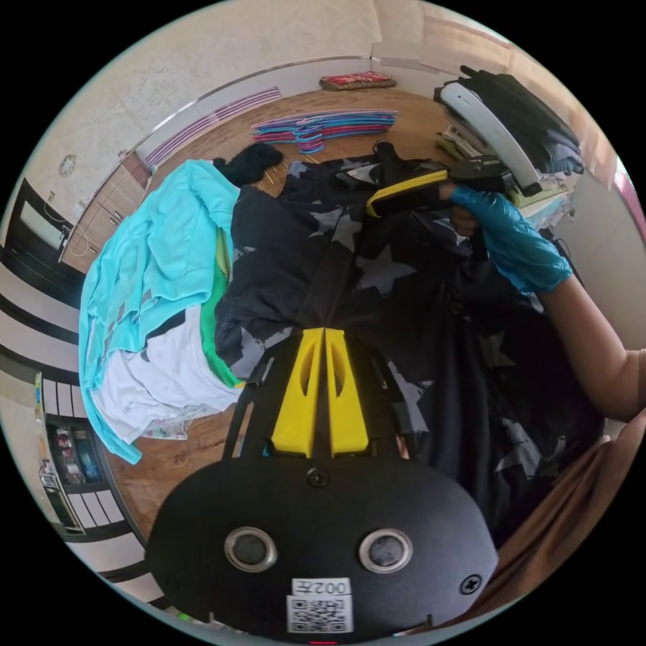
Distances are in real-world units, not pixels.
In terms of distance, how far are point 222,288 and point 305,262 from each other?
12.5 centimetres

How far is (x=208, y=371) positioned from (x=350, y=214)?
0.307 meters

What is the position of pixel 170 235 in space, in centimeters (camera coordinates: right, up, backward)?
(-30.8, 18.3, -27.2)

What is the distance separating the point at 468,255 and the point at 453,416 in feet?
0.800

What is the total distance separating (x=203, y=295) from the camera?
23.0 centimetres

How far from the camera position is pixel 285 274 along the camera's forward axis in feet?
0.743

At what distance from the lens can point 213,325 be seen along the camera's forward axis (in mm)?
221

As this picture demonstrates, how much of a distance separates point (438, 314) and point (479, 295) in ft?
0.280

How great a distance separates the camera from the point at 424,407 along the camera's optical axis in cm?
17.6

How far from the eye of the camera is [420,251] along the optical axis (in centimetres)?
24.1

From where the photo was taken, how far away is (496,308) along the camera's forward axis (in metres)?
0.202

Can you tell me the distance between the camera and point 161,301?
0.737ft

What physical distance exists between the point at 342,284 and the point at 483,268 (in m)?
0.224

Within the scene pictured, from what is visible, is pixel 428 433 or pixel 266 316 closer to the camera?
pixel 428 433

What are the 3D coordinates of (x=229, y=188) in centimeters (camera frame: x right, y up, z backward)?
(-20.8, 30.3, -31.1)

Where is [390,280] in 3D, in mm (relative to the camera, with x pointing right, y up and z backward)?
(85, 63, -239)

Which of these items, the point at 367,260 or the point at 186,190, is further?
the point at 186,190

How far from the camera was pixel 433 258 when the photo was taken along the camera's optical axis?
0.234 m

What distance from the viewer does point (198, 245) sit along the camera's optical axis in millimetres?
258

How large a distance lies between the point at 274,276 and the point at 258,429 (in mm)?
192

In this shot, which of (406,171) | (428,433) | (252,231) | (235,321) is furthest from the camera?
(406,171)

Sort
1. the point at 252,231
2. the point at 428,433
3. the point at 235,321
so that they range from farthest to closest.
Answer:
1. the point at 252,231
2. the point at 235,321
3. the point at 428,433

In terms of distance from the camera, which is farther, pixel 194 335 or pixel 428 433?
pixel 194 335
